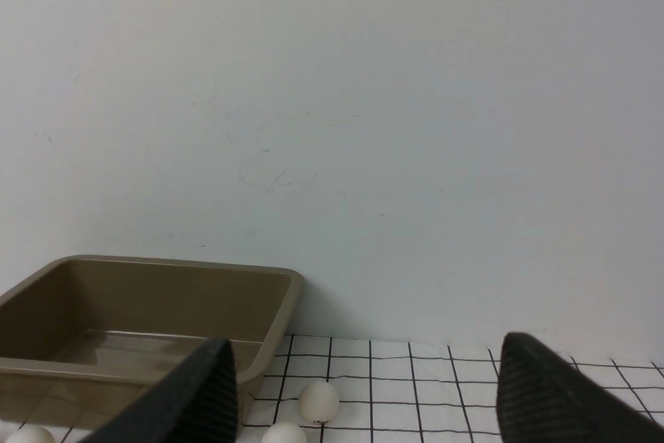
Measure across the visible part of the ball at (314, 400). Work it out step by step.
Physical span ≈ 3.9 cm
Edges: (300, 395), (338, 408)
Span in pixels = √((338 − 300)² + (408 − 395)²) = 40 px
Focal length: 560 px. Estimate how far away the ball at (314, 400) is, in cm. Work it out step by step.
Depth = focal length × physical span / span in pixels = 560 × 3.9 / 40 = 54.6 cm
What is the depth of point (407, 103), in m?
0.580
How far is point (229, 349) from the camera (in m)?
0.110
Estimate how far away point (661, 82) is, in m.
0.549
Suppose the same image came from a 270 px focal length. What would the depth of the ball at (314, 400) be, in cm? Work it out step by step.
Depth = focal length × physical span / span in pixels = 270 × 3.9 / 40 = 26.3 cm
